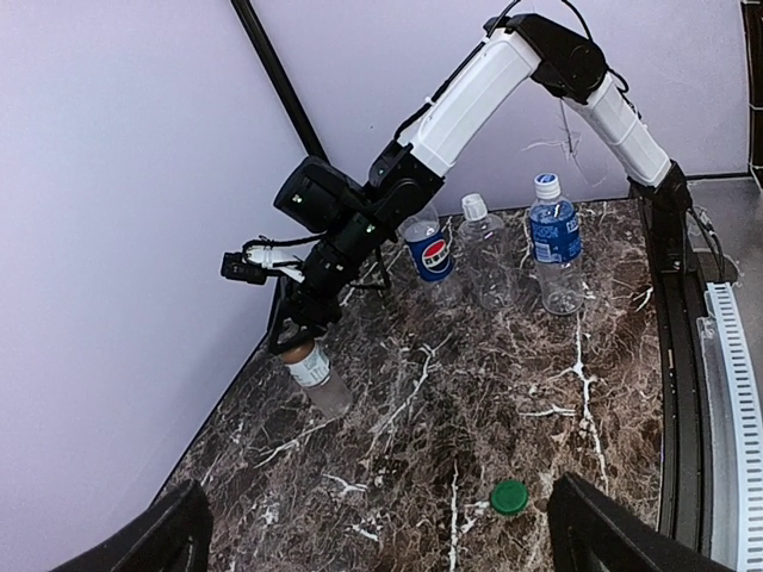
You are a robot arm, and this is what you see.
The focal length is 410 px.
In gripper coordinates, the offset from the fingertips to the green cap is 14.2cm to the right, 26.9cm down and 19.3cm forward.
